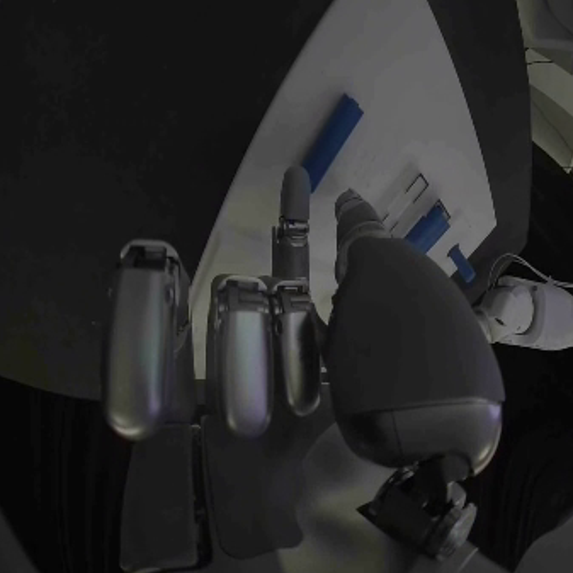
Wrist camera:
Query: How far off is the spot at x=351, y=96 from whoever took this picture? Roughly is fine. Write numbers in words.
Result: Eleven centimetres.
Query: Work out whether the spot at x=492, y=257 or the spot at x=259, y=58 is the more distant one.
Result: The spot at x=492, y=257.
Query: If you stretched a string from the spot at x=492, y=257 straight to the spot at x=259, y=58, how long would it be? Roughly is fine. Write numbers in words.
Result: Fifty-four centimetres.
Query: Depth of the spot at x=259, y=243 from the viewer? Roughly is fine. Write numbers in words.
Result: Seventeen centimetres.
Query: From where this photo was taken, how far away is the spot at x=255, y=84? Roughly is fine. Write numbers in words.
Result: Ten centimetres.
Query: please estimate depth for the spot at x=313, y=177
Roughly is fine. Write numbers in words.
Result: Thirteen centimetres.
